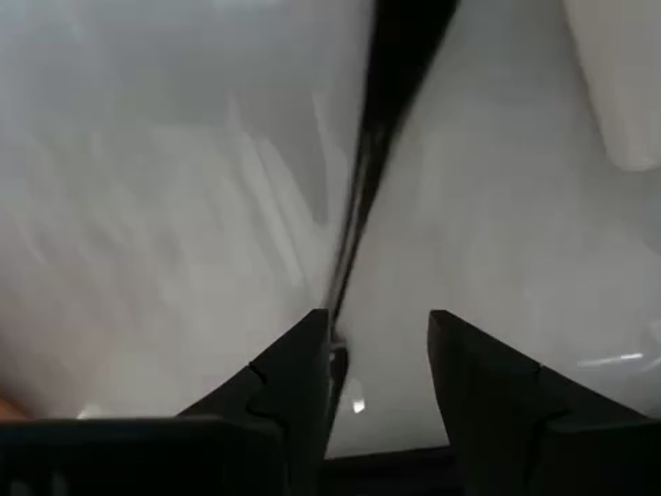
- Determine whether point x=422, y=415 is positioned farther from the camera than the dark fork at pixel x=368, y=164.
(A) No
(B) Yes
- (B) Yes
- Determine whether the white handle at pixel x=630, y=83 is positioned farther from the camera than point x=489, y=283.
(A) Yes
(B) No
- (B) No
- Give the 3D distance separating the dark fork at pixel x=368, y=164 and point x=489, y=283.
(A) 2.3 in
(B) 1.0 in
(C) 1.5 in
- (A) 2.3 in
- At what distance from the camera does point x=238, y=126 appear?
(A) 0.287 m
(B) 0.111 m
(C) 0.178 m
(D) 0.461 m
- (B) 0.111 m
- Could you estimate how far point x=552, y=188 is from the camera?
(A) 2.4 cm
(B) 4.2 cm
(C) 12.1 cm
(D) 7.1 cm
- (C) 12.1 cm
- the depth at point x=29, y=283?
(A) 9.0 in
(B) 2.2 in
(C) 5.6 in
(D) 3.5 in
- (C) 5.6 in
